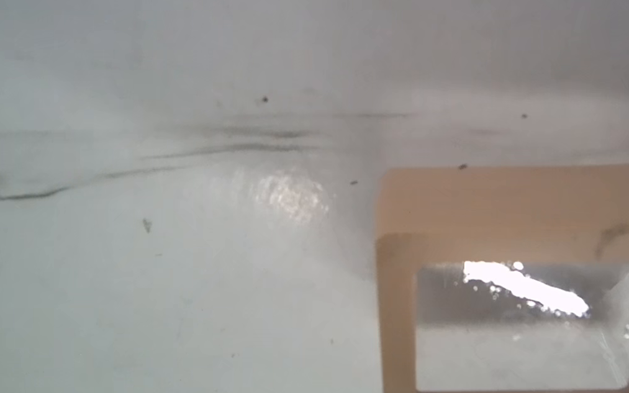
point <43, 100> depth (from camera) = 10.4 cm
point <533, 108> depth (from camera) = 8.2 cm
point <389, 269> depth (from camera) = 6.8 cm
point <272, 114> depth (from camera) = 9.5 cm
